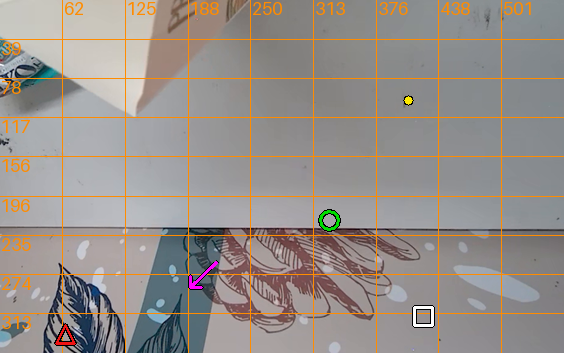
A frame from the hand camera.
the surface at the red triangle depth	45.9 centimeters
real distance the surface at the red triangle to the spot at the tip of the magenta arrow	15.2 centimeters
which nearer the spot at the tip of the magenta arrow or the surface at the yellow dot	the surface at the yellow dot
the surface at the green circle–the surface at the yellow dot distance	15.9 centimeters
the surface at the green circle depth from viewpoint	50.3 centimeters
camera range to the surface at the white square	44.7 centimeters
